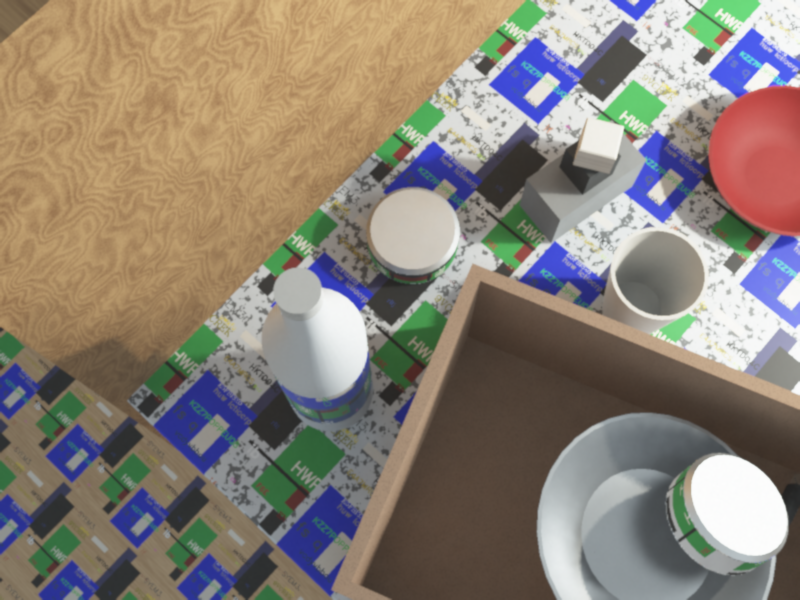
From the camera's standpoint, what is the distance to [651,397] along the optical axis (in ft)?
2.877

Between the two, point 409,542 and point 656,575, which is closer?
point 656,575

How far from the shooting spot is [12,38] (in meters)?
0.480

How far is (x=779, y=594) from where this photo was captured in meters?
0.874

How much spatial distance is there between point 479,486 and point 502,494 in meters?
0.021

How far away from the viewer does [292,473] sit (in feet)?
2.979

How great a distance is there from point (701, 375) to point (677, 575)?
15.6 cm

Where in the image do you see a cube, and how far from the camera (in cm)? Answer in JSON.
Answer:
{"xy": [598, 145], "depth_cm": 85.3}

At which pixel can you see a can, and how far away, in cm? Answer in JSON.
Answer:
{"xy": [412, 235], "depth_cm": 93.4}

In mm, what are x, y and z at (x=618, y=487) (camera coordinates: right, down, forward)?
(170, 146, 805)

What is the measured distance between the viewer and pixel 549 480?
2.552 feet

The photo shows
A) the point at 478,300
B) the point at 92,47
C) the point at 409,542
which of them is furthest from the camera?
the point at 409,542

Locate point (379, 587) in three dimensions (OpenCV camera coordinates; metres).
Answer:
(-0.017, 0.244, 0.877)

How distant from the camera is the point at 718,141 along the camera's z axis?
3.183ft

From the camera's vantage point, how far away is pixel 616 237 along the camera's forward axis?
0.970 metres

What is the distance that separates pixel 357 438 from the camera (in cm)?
91.7

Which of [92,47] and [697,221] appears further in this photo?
[697,221]

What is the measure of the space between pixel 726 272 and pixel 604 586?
13.24 inches

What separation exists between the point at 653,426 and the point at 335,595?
0.304 m
